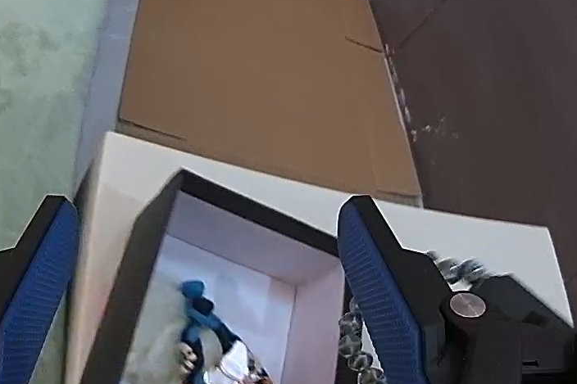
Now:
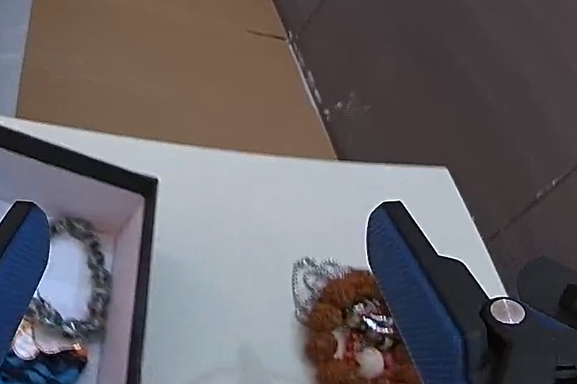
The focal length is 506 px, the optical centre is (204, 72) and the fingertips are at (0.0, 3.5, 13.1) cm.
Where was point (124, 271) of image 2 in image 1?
[316, 328]
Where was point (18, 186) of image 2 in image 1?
[222, 239]
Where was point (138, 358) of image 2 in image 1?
out of view
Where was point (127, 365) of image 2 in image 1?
out of view
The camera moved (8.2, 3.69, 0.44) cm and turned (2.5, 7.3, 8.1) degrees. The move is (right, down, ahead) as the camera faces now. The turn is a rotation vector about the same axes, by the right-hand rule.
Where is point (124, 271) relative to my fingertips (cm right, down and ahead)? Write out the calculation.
Match in image 1: (316, 328)
Lens distortion: too large to triangulate
Depth ~ 21.4 cm
Right of the camera ~ -3.6 cm
Down from the camera ~ 9.0 cm
From the fingertips = (right, down, depth) - fingertips = (-3.6, 9.0, 21.4) - (0.0, 3.5, 13.1) = (-3.6, 5.5, 8.3) cm
Would the fingertips close on that exact spot? no
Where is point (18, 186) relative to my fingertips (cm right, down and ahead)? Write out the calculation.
Match in image 1: (222, 239)
Lens distortion: too large to triangulate
Depth ~ 23.0 cm
Right of the camera ~ -9.1 cm
Down from the camera ~ 5.5 cm
From the fingertips = (right, down, depth) - fingertips = (-9.1, 5.5, 23.0) - (0.0, 3.5, 13.1) = (-9.1, 2.0, 9.9) cm
Would the fingertips close on that exact spot? no
